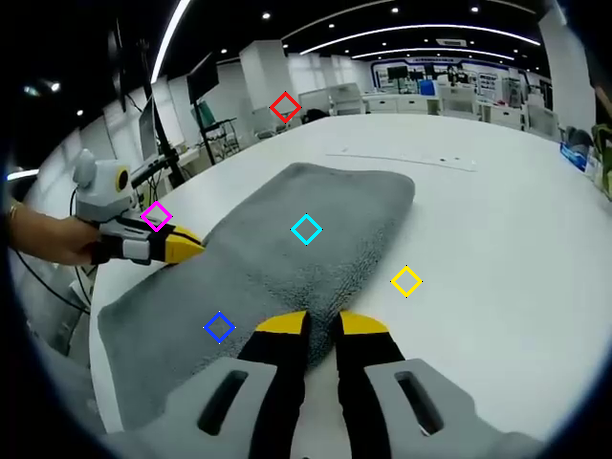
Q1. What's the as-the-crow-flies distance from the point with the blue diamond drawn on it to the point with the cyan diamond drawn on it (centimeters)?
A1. ~10.9 centimeters

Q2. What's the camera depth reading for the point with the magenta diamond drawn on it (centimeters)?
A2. ~39.5 centimeters

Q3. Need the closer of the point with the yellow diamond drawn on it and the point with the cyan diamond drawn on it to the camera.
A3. the point with the yellow diamond drawn on it

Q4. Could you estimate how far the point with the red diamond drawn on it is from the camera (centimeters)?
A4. ~382.9 centimeters

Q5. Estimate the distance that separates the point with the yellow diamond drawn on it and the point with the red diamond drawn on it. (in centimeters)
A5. ~454.2 centimeters

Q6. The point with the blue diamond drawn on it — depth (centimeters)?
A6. ~12.1 centimeters

